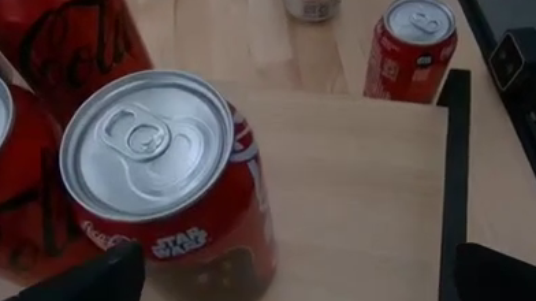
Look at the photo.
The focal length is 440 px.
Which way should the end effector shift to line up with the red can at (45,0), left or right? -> Left
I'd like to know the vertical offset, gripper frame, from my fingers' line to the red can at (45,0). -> Up: 7 centimeters
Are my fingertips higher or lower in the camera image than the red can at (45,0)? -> Lower
